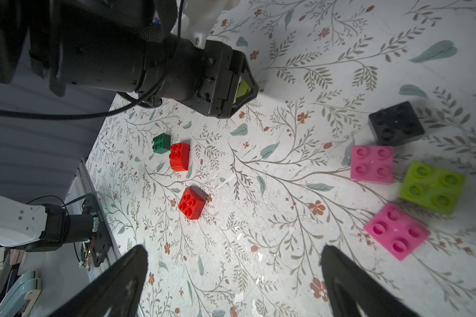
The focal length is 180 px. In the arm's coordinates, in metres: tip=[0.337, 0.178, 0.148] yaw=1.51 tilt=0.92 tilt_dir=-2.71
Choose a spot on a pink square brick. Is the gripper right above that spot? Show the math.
Pink square brick: at (397, 231)
Going straight down, the gripper lands at: (301, 234)
Error right in the image ≈ 0.083 m
Error up in the image ≈ 0.008 m
Image right, in the arm's axes = (cos(yaw), sin(yaw)) = (cos(1.51), sin(1.51)) = (0.061, 0.998)
Image up, in the arm's axes = (-sin(yaw), cos(yaw)) = (-0.998, 0.061)
Move = error right × image right + error up × image up = 0.083 × (0.061, 0.998) + 0.008 × (-0.998, 0.061) = (-0.003, 0.083) m
Target = tip + move = (0.337, 0.178) + (-0.003, 0.083) = (0.334, 0.261) m
Distance to move = √((-0.003)² + 0.083²) = 0.083 m
Lined up (within 0.02 m)? 0.083 ≥ 0.02, so no
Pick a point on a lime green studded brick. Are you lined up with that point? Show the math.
Lime green studded brick: at (432, 185)
Going straight down, the gripper lands at: (301, 234)
Error right in the image ≈ 0.112 m
Error up in the image ≈ 0.041 m
Image right, in the arm's axes = (cos(yaw), sin(yaw)) = (cos(1.51), sin(1.51)) = (0.061, 0.998)
Image up, in the arm's axes = (-sin(yaw), cos(yaw)) = (-0.998, 0.061)
Move = error right × image right + error up × image up = 0.112 × (0.061, 0.998) + 0.041 × (-0.998, 0.061) = (-0.034, 0.114) m
Target = tip + move = (0.337, 0.178) + (-0.034, 0.114) = (0.303, 0.292) m
Distance to move = √((-0.034)² + 0.114²) = 0.119 m
Lined up (within 0.02 m)? 0.119 ≥ 0.02, so no
